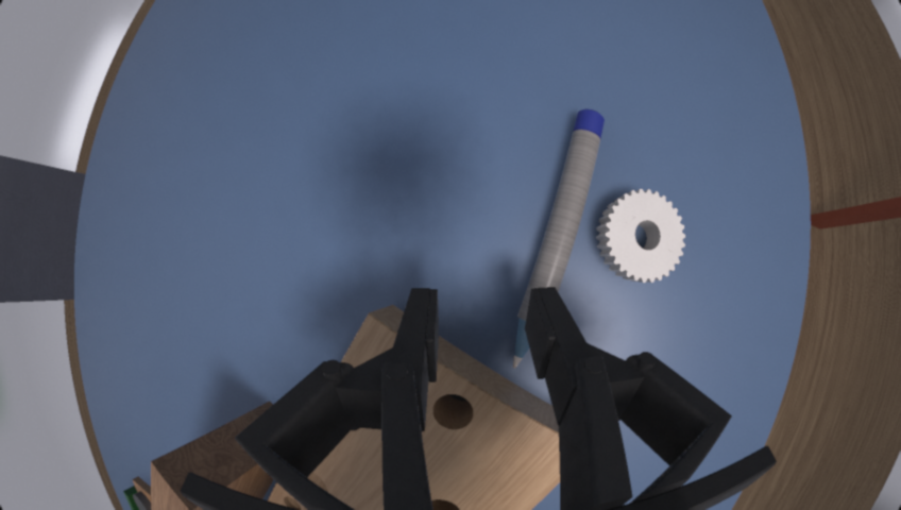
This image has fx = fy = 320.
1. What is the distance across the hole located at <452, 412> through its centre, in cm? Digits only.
1.6
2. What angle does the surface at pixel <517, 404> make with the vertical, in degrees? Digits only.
1
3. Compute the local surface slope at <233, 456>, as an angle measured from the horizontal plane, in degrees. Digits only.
90
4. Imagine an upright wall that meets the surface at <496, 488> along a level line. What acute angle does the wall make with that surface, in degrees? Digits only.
90
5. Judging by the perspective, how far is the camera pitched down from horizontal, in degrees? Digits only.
81
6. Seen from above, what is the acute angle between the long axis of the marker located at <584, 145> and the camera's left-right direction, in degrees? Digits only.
71
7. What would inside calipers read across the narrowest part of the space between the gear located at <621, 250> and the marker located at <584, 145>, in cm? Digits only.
1.0
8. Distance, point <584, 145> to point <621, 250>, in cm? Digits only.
4.7
